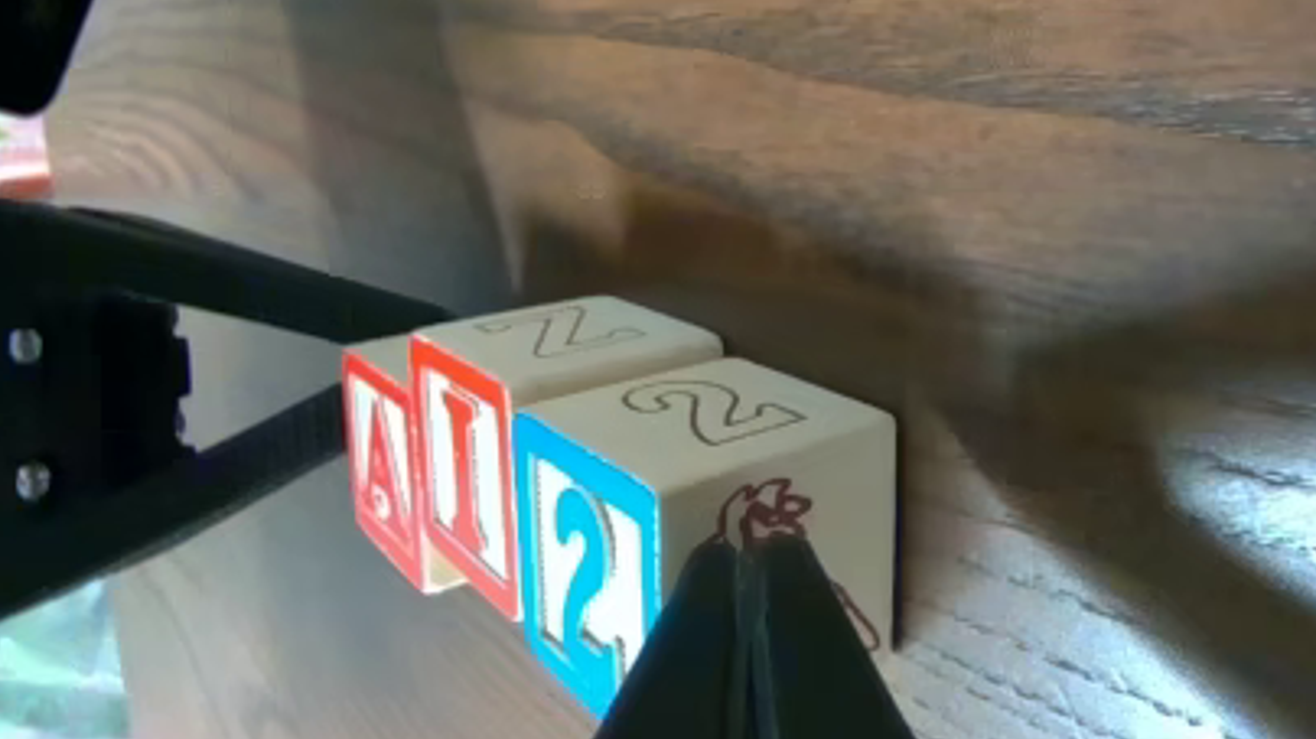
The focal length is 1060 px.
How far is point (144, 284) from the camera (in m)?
0.167
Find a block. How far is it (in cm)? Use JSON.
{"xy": [675, 460], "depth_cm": 10.0}
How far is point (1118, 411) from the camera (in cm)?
9.1
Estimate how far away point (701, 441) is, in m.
0.105
